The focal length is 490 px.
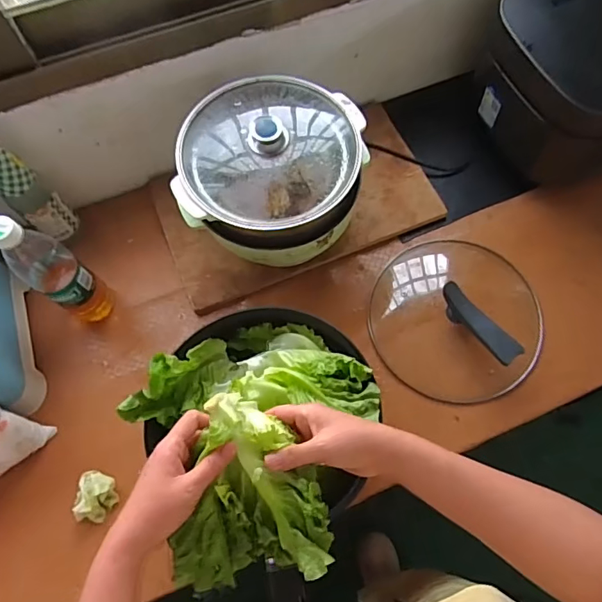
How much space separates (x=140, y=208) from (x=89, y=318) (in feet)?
0.669

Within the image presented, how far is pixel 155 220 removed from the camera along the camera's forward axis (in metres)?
0.827

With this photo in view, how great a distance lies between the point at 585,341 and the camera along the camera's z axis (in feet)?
2.469

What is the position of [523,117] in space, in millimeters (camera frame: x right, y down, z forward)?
(337, -277, 719)

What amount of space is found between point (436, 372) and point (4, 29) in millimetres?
692

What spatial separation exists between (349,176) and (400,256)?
0.669 feet

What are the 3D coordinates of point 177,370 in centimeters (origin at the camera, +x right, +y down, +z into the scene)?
(-14.3, 8.3, 58.4)

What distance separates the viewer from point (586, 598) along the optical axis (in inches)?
13.95

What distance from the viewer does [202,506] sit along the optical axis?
41.7 centimetres

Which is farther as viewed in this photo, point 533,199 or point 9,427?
point 533,199

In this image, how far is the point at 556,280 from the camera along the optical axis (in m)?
0.784

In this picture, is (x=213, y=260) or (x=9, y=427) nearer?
(x=9, y=427)

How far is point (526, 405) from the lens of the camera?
0.676 meters

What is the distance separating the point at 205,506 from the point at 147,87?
0.575 metres

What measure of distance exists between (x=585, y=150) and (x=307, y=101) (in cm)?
40.7

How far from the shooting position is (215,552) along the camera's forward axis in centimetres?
42.1

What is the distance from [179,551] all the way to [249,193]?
48.2 cm

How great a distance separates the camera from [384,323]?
74.2 centimetres

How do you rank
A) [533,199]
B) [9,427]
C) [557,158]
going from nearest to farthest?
[9,427]
[557,158]
[533,199]

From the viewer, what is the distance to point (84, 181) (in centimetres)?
81.7

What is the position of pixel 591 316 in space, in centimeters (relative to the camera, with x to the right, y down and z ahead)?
(48.0, 2.6, 76.4)

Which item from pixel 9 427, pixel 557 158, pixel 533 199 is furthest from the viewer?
pixel 533 199

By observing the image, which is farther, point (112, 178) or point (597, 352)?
point (112, 178)
